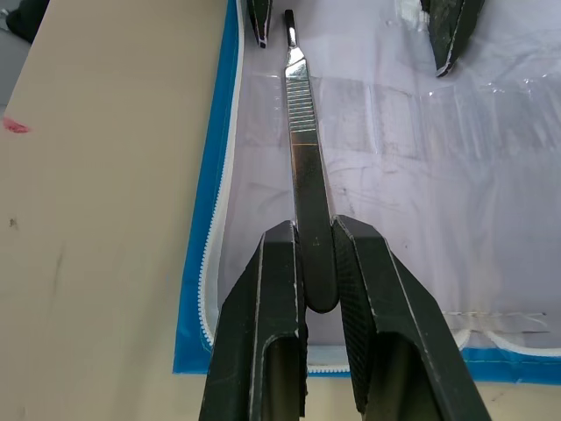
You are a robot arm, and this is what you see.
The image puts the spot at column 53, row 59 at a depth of 5 in.
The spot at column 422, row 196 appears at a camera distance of 4 in.
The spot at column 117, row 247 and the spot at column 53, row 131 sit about 2 in from each other.
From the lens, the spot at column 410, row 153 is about 5 in away.
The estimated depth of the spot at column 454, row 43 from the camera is 5 in.
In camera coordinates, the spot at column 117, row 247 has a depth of 4 in.
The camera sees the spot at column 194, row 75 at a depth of 5 in.
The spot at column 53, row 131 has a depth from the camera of 4 in.
